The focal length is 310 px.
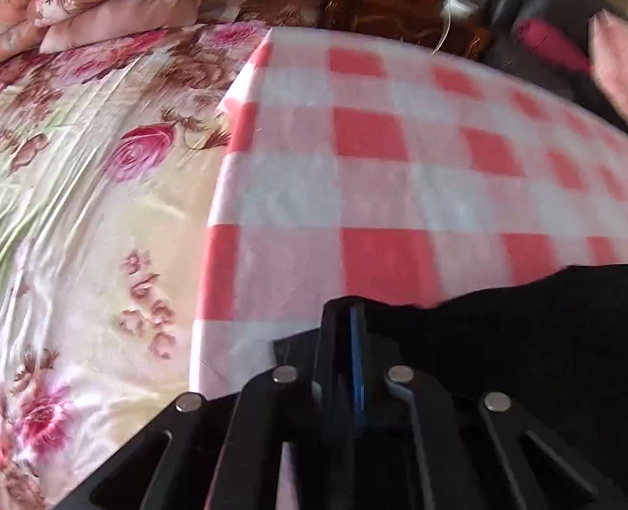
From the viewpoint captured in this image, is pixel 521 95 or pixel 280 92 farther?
pixel 521 95

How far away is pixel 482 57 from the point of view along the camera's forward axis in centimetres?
80.0

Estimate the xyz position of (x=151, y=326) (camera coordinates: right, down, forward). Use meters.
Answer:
(-0.207, 0.092, 0.350)

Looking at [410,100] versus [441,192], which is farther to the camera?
[410,100]

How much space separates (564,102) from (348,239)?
45.5 cm

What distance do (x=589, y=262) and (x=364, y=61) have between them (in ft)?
0.958

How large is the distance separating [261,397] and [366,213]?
139 mm

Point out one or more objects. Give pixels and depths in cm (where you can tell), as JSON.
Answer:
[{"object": "pants", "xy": [573, 340], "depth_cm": 14.4}, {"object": "checked cloth", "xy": [421, 188], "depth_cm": 20.2}, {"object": "floral bedspread", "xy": [59, 209]}]

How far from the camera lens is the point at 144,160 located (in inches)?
18.01

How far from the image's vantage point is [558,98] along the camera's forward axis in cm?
32.7

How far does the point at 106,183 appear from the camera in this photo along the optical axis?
43.0cm

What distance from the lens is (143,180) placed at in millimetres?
439

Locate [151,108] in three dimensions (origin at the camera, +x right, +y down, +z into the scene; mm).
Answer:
(-334, -285, 515)

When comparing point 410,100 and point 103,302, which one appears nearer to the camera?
point 410,100

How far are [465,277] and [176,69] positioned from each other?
0.727 meters

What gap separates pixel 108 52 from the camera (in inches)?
24.43

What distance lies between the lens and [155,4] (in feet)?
1.900

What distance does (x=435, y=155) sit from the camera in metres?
0.219
